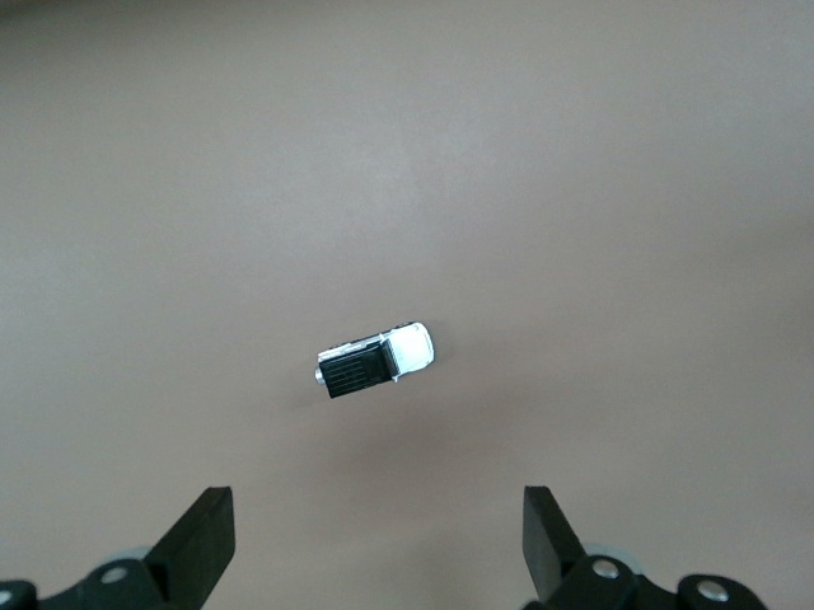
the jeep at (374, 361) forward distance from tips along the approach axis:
356 millimeters
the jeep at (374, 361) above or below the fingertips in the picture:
above
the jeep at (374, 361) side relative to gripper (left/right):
left
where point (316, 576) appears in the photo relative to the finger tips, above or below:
below
